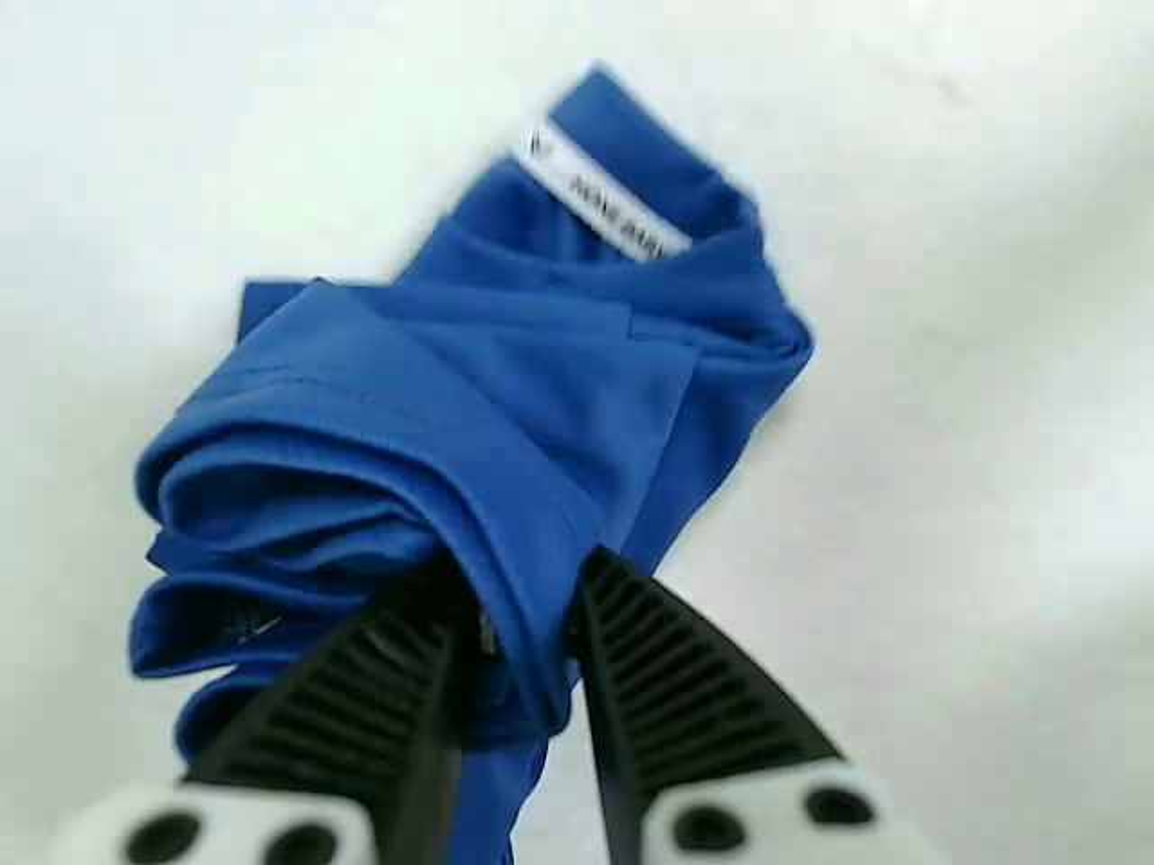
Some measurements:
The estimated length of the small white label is 4 cm.
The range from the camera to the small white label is 19 cm.
